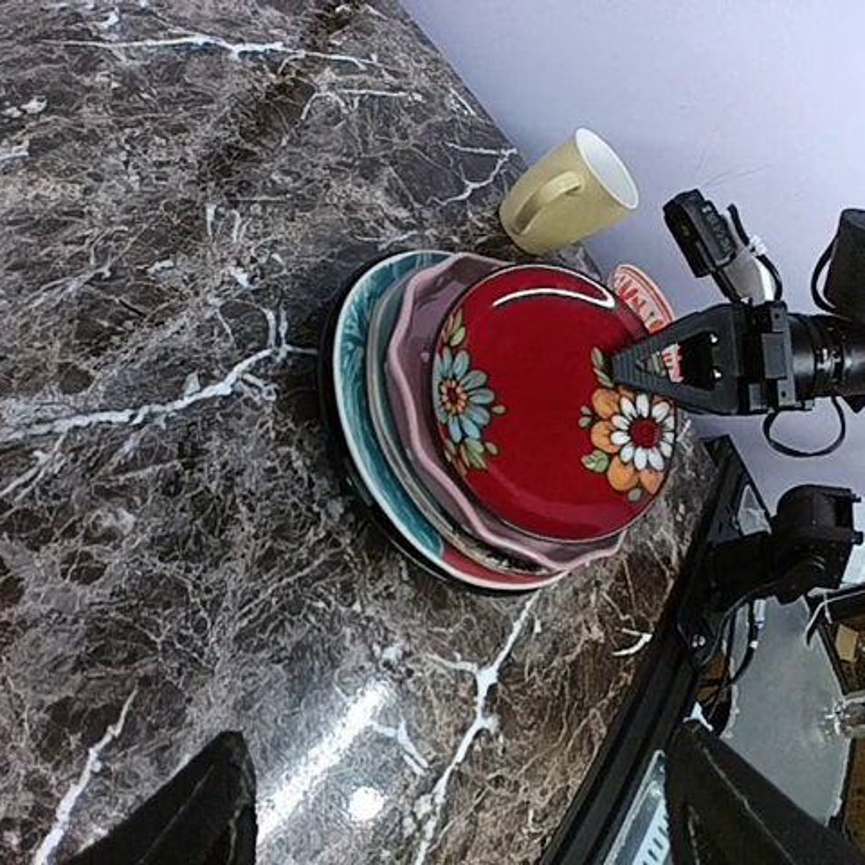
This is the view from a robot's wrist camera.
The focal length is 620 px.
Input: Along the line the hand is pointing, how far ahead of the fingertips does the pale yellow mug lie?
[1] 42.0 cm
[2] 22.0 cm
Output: [1] 42.0 cm
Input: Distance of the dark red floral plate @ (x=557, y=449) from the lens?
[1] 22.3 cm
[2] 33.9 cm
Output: [2] 33.9 cm
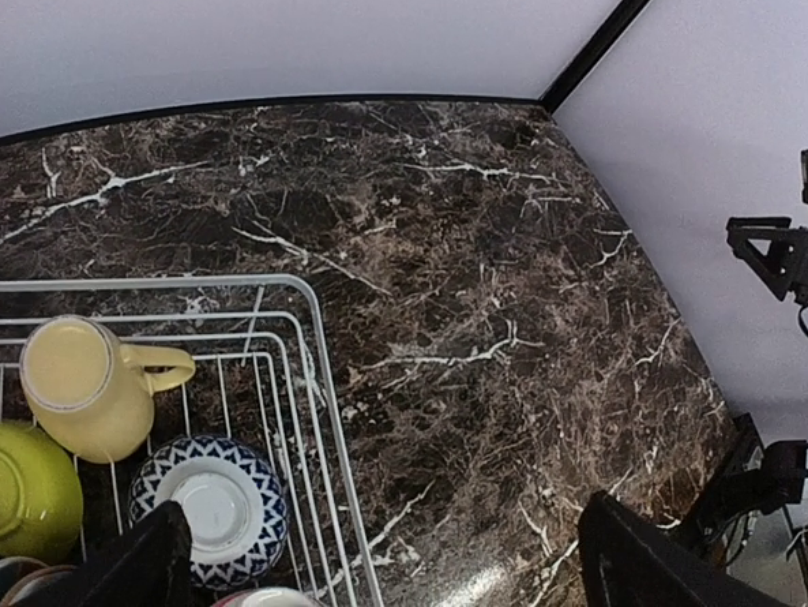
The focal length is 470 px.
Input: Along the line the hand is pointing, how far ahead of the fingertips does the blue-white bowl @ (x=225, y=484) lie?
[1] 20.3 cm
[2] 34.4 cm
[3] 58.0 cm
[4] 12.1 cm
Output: [4] 12.1 cm
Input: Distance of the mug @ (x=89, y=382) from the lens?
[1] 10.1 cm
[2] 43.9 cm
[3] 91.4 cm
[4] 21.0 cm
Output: [4] 21.0 cm
